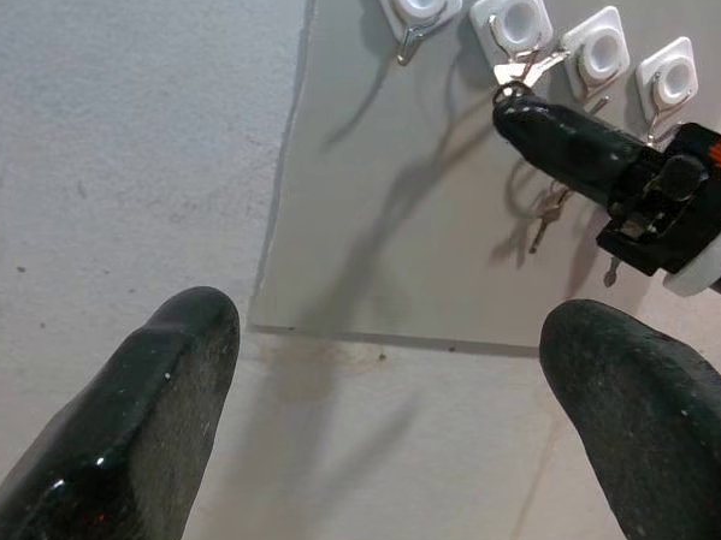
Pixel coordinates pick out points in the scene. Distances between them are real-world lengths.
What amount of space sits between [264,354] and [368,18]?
203 millimetres

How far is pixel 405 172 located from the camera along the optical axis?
0.289m

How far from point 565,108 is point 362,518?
32.4 centimetres

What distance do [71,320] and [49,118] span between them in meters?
0.107

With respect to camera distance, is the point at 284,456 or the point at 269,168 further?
the point at 284,456

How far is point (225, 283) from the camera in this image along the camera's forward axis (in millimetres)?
283

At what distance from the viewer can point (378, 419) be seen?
0.349 metres

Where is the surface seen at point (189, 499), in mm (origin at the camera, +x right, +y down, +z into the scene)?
(-27, 37, 76)

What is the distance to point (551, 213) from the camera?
326mm

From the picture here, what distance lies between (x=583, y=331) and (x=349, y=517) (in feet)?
1.124

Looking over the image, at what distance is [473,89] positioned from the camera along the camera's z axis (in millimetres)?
283

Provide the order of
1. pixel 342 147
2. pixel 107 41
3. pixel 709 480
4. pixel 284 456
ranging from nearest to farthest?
pixel 709 480
pixel 107 41
pixel 342 147
pixel 284 456

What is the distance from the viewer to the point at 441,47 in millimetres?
270

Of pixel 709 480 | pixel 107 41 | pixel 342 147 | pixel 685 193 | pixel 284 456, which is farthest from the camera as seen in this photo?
pixel 284 456

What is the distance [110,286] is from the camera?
26.6 cm

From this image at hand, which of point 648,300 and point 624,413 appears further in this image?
point 648,300

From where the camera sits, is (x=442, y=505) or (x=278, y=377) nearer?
(x=278, y=377)

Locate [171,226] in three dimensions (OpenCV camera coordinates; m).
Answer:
(-0.103, -0.023, 0.264)

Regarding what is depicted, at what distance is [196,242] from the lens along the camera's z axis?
0.890ft

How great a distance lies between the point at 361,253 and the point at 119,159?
0.142 m

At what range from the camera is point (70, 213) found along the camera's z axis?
0.248 metres

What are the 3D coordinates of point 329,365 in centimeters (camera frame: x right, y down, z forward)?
(-2.1, 6.4, 32.2)

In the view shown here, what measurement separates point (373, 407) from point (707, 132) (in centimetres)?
25.1
